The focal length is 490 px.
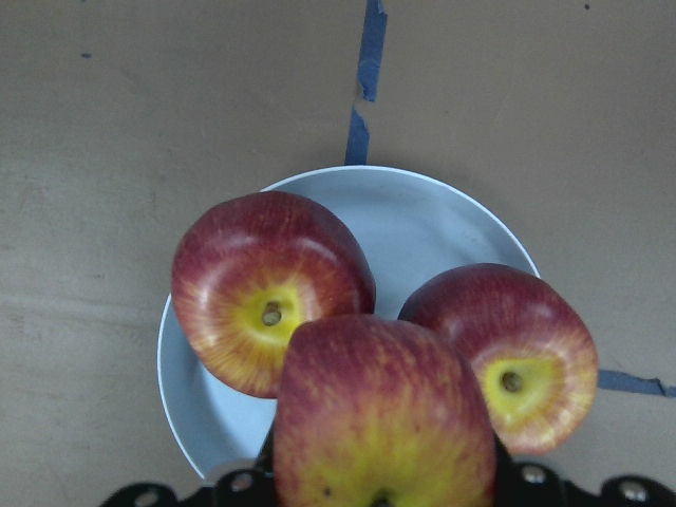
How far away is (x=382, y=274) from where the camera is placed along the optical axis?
235 mm

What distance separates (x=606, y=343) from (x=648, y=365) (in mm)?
25

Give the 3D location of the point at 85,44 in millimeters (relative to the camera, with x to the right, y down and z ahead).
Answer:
(-115, -94, 220)

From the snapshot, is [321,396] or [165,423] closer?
[321,396]

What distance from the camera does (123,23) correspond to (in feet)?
0.719

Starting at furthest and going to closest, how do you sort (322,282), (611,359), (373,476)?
(611,359)
(322,282)
(373,476)

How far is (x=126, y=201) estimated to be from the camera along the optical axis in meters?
0.232

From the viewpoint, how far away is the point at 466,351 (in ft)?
0.574

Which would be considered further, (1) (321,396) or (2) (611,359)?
(2) (611,359)

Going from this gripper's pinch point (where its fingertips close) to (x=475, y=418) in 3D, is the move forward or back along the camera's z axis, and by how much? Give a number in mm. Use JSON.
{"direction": "back", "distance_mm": 45}

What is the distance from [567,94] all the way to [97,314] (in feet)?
0.810

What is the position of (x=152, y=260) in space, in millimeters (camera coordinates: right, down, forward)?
(-90, 3, 236)

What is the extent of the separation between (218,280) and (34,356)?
141mm

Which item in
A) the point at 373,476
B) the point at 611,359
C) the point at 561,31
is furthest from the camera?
the point at 611,359

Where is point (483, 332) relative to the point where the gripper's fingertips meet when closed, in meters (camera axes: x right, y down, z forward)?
(0.039, -0.030, 0.014)

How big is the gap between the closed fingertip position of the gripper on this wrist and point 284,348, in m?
0.041

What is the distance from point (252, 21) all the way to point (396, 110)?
7.6 cm

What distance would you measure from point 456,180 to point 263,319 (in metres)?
0.119

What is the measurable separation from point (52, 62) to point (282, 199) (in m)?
0.133

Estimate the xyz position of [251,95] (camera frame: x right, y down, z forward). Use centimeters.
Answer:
(-4.0, -7.2, 22.5)

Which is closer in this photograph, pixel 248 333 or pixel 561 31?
pixel 248 333

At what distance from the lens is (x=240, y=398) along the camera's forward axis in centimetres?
24.2

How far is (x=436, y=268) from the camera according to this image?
0.234m

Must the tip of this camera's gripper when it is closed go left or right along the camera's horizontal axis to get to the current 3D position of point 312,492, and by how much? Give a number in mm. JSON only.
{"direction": "left", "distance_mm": 18}

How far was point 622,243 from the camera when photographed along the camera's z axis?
0.239 m

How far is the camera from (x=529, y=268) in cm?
21.5

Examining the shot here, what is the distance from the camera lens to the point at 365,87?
22.5 centimetres
